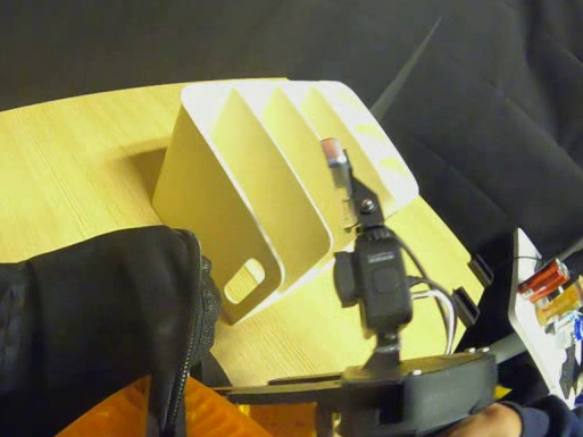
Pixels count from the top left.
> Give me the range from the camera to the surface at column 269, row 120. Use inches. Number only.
20.3
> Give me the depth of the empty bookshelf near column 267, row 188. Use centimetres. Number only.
44.0
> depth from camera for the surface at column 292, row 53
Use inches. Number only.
31.4
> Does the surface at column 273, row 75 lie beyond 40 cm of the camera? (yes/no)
yes
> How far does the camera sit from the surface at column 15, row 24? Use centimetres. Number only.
31.4
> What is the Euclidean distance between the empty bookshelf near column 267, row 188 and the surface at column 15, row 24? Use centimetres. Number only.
42.2
